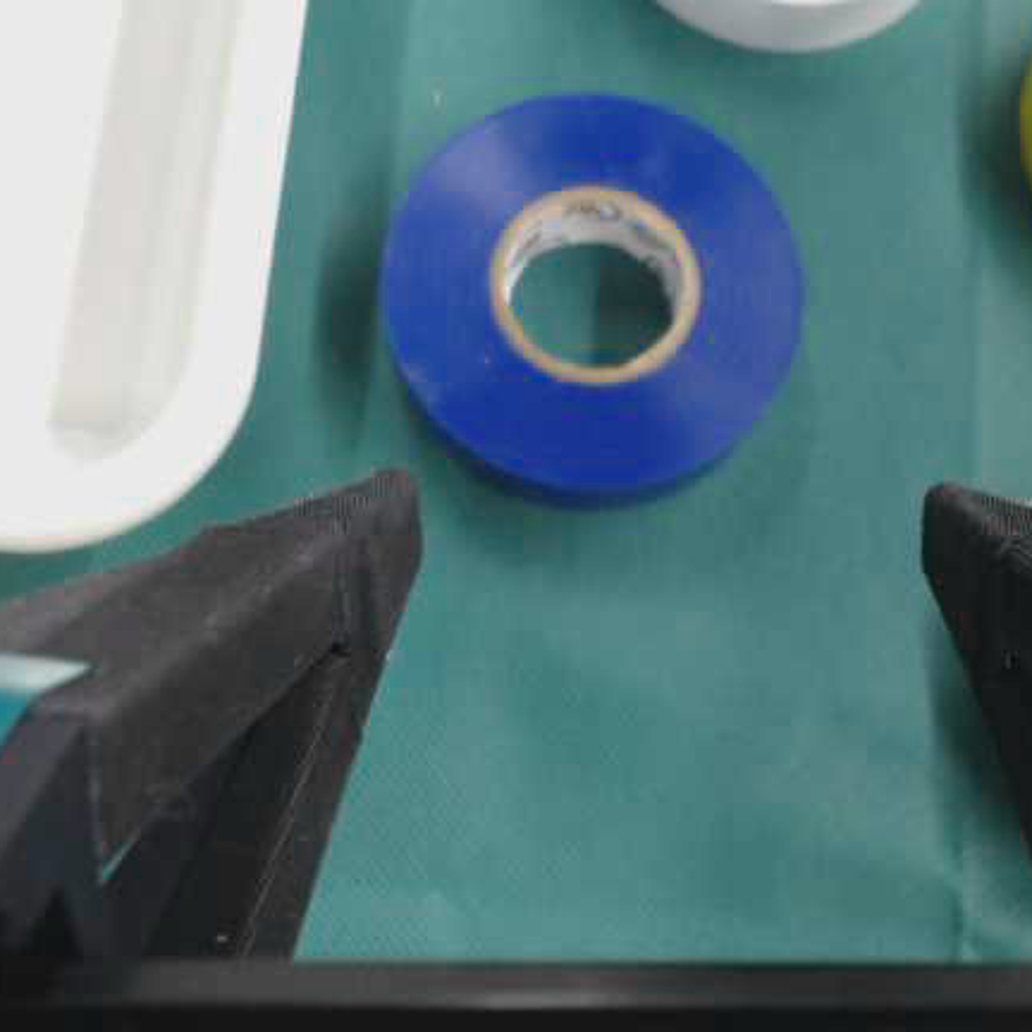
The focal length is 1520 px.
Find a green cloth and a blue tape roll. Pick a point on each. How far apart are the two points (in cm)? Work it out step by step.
Green cloth: pixel (679, 727), depth ≈ 26.8 cm
Blue tape roll: pixel (557, 170), depth ≈ 27.3 cm
Offset across the image ≈ 10.1 cm
Depth offset = 27.3 − 26.8 = 0.5 cm
Straight-line distance = √(offset across the image² + depth offset²) = √(10.1² + 0.5²) = 10.1 cm
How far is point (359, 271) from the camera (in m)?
0.282
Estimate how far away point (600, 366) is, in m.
0.282
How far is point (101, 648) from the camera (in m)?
0.105
